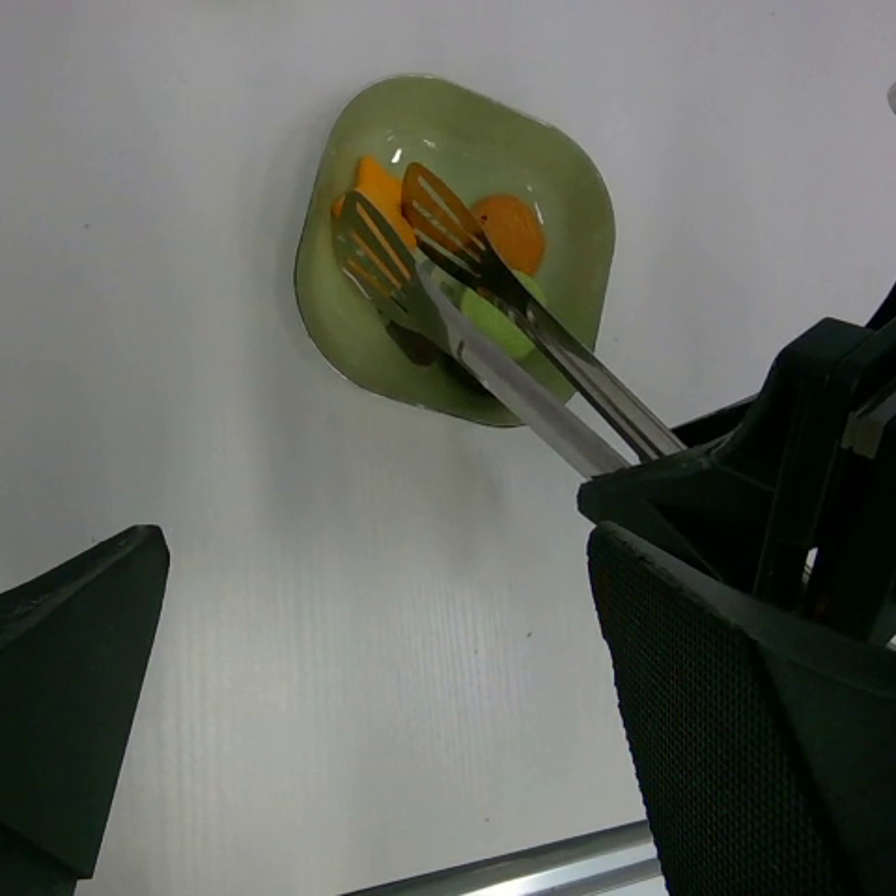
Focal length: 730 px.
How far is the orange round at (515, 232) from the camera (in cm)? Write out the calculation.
Actual size ≈ 4.0 cm
Opposite edges: (494, 196), (537, 268)
Size in pixels = √((537 − 494)² + (268 − 196)²) = 84 px
Distance from the camera = focal length × actual size ÷ size in pixels = 730 × 4.0 ÷ 84 = 34.8 cm
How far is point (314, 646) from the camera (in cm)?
32.0
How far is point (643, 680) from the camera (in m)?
0.12
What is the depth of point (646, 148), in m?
0.38
